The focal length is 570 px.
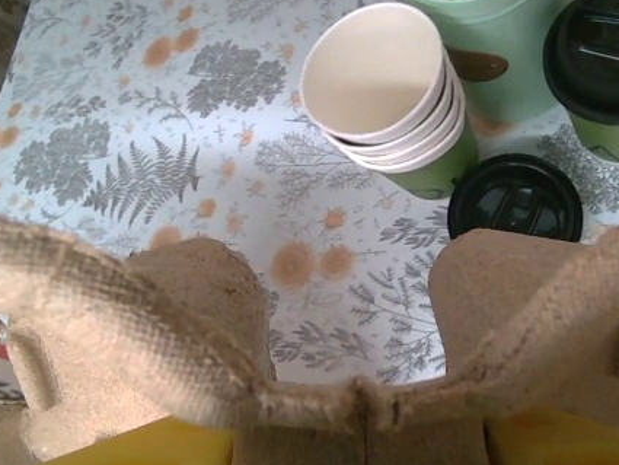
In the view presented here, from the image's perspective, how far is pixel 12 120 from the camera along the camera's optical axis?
756 millimetres

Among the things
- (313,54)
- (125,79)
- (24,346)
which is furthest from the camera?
(125,79)

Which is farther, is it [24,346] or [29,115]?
[29,115]

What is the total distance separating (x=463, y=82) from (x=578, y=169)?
0.107 metres

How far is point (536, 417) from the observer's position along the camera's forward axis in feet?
0.254

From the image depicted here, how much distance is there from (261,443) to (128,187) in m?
0.586

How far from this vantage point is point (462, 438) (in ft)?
0.217

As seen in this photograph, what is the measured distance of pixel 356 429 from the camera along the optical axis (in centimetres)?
6.5

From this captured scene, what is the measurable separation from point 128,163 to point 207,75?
0.128m

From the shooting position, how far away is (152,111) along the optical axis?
63.4 cm

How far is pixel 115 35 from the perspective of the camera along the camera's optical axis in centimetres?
70.5

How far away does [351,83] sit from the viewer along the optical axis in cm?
32.8

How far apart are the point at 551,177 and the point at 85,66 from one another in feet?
1.920

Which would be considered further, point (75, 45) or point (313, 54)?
point (75, 45)

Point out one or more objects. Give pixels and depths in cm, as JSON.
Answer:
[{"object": "pulp carrier", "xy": [198, 354], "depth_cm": 6.1}]

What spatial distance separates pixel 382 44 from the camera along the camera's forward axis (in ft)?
1.069

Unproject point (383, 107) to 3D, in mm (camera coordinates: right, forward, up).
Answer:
(42, 312, 70)

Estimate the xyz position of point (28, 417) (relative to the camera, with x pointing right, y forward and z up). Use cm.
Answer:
(-4.8, 10.4, -3.2)
